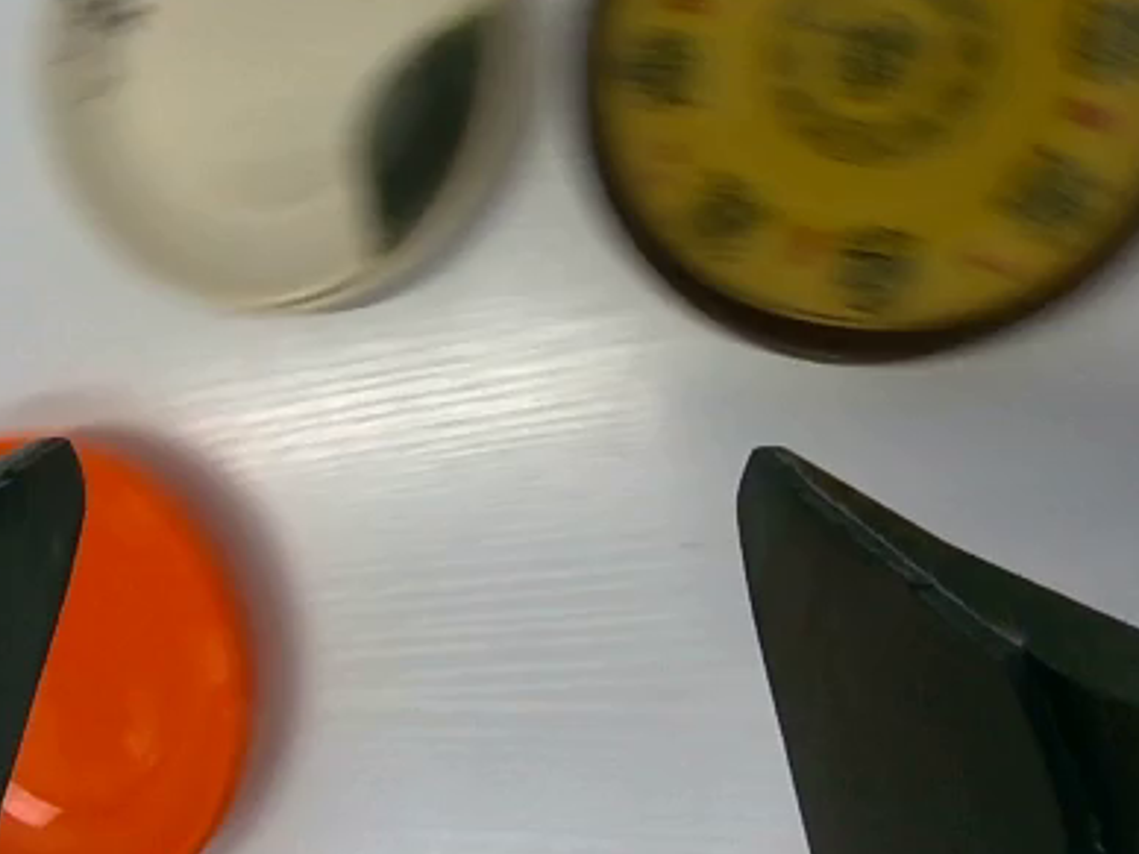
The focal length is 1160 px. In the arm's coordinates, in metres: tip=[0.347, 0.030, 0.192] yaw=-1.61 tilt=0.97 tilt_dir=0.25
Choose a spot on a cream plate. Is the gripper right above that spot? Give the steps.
Cream plate: pixel (277, 54)
Going straight down, the gripper lands at: (685, 422)
Offset right in the picture ≈ -0.122 m
Offset up in the picture ≈ 0.111 m
Picture right, in the arm's axes = (cos(yaw), sin(yaw)) = (cos(-1.61), sin(-1.61)) = (-0.039, -0.999)
Picture up, in the arm's axes = (-sin(yaw), cos(yaw)) = (0.999, -0.039)
Move = offset right * picture right + offset up * picture up = -0.122 * (-0.039, -0.999) + 0.111 * (0.999, -0.039) = (0.116, 0.118) m
New position = tip + move = (0.347, 0.030) + (0.116, 0.118) = (0.463, 0.148) m
Distance to move = sqrt(0.116^2 + 0.118^2) = 0.165 m
Lined up (within 0.02 m)? 0.165 >= 0.02, so no
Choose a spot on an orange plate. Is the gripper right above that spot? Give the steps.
Orange plate: pixel (115, 670)
Going straight down, the gripper lands at: (685, 422)
Offset right in the picture ≈ -0.184 m
Offset up in the picture ≈ -0.083 m
Picture right, in the arm's axes = (cos(yaw), sin(yaw)) = (cos(-1.61), sin(-1.61)) = (-0.039, -0.999)
Picture up, in the arm's axes = (-sin(yaw), cos(yaw)) = (0.999, -0.039)
Move = offset right * picture right + offset up * picture up = -0.184 * (-0.039, -0.999) + (-0.083) * (0.999, -0.039) = (-0.076, 0.187) m
New position = tip + move = (0.347, 0.030) + (-0.076, 0.187) = (0.271, 0.217) m
Distance to move = sqrt((-0.076)^2 + 0.187^2) = 0.202 m
Lined up (within 0.02 m)? 0.202 >= 0.02, so no
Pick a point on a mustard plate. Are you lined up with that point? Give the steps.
Mustard plate: pixel (899, 39)
Going straight down, the gripper lands at: (685, 422)
Offset right in the picture ≈ 0.056 m
Offset up in the picture ≈ 0.096 m
Picture right, in the arm's axes = (cos(yaw), sin(yaw)) = (cos(-1.61), sin(-1.61)) = (-0.039, -0.999)
Picture up, in the arm's axes = (-sin(yaw), cos(yaw)) = (0.999, -0.039)
Move = offset right * picture right + offset up * picture up = 0.056 * (-0.039, -0.999) + 0.096 * (0.999, -0.039) = (0.094, -0.060) m
New position = tip + move = (0.347, 0.030) + (0.094, -0.060) = (0.441, -0.030) m
Distance to move = sqrt(0.094^2 + (-0.060)^2) = 0.112 m
Lined up (within 0.02 m)? 0.112 >= 0.02, so no
